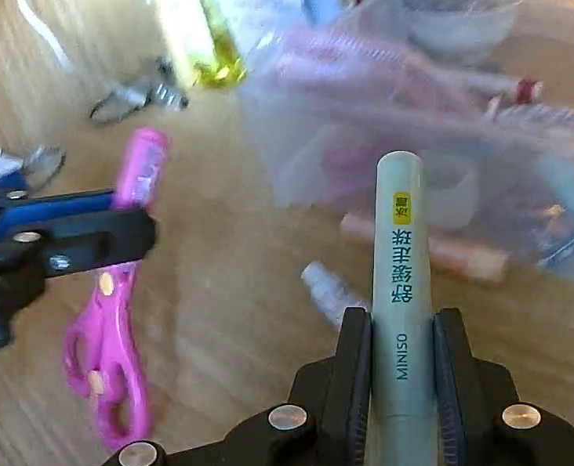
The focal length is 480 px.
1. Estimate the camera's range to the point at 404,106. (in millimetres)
176 millimetres
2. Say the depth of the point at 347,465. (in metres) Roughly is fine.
0.07 metres
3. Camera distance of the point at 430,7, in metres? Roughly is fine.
0.30 metres
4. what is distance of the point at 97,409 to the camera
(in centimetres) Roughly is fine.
19 centimetres
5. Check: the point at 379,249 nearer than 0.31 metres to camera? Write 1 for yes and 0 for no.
1
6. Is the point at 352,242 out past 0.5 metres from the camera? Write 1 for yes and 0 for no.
0
